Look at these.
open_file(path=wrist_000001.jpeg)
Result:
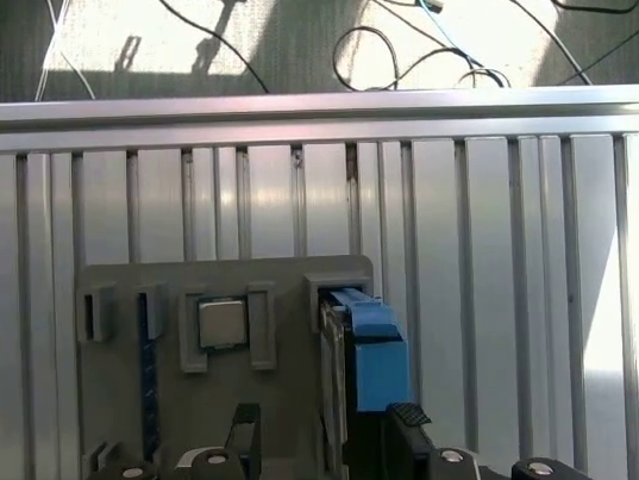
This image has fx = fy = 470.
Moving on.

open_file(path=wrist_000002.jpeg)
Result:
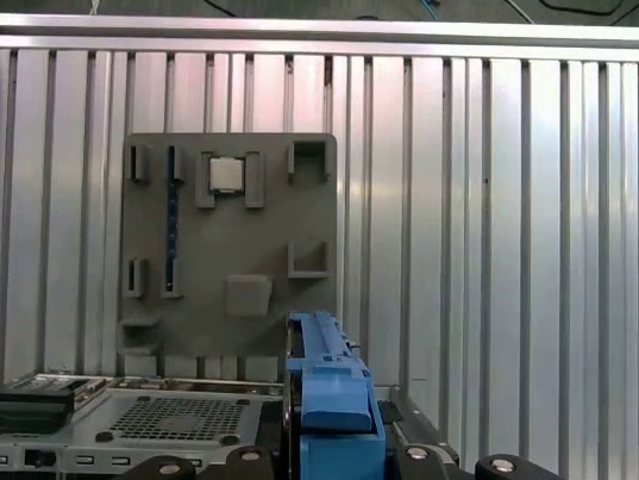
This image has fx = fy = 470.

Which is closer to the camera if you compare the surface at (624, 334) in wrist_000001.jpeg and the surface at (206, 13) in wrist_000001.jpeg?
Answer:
Should be the surface at (624, 334) in wrist_000001.jpeg.
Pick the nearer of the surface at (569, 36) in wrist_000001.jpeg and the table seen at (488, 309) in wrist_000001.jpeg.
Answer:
The table seen at (488, 309) in wrist_000001.jpeg.
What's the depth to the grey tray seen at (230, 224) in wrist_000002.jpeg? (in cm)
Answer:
Roughly 45.6 cm from the viewpoint.
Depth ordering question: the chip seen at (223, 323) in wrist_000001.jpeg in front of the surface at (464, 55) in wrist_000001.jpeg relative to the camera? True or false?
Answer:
true
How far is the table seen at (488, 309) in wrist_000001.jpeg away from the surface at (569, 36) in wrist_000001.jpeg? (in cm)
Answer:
It comes to 119.2 cm.
